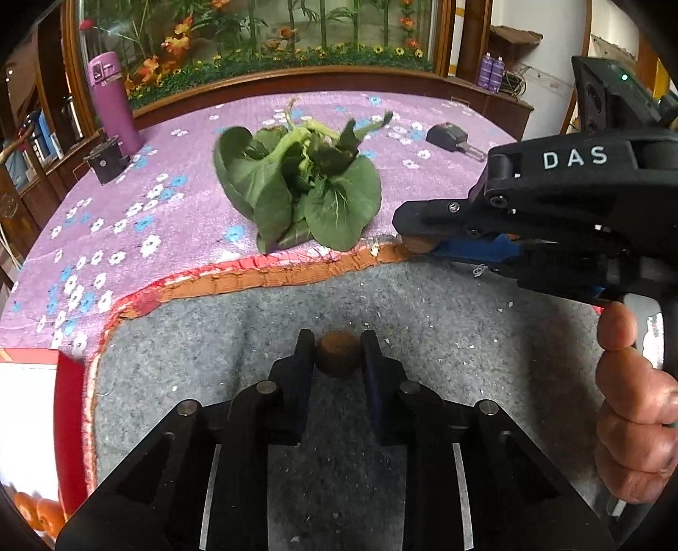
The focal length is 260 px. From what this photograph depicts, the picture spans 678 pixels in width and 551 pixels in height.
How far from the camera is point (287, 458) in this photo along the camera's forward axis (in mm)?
99

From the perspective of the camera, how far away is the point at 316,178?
0.180m

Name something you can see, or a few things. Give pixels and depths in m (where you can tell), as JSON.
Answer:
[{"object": "red-edged box", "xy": [68, 402]}, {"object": "small black block", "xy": [106, 159]}, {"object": "small brown round fruit", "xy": [338, 359], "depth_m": 0.112}, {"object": "purple bottle", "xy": [112, 102]}, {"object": "grey felt mat", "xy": [204, 339], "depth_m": 0.129}, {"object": "black buckle", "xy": [449, 136], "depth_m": 0.285}]

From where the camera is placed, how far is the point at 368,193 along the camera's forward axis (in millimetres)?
158

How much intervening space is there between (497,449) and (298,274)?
0.135 m

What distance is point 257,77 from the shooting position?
836 mm

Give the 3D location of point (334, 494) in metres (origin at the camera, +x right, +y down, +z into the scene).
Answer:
(0.000, 0.099, 0.088)

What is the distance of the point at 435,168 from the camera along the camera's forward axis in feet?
0.865

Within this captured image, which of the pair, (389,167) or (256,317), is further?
(389,167)

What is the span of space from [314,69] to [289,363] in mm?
1218

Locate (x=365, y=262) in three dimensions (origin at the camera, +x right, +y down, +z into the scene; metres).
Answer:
(0.018, -0.009, 0.164)

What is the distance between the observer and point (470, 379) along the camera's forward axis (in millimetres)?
122

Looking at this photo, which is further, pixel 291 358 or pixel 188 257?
pixel 188 257

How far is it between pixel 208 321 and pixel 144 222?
0.537 feet

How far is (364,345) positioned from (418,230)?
0.195ft

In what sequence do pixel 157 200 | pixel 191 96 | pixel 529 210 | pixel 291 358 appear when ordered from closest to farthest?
pixel 529 210 < pixel 291 358 < pixel 157 200 < pixel 191 96

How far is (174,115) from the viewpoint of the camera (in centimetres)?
83.9

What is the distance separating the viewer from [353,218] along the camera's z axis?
160 millimetres
